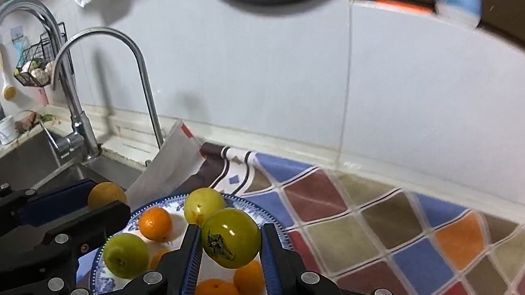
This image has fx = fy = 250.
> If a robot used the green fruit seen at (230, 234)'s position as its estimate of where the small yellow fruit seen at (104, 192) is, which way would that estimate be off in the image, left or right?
right
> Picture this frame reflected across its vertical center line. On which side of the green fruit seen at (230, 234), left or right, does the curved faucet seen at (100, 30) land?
right
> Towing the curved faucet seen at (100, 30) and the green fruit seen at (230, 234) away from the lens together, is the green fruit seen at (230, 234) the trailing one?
yes
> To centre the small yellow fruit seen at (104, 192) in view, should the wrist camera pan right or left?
left
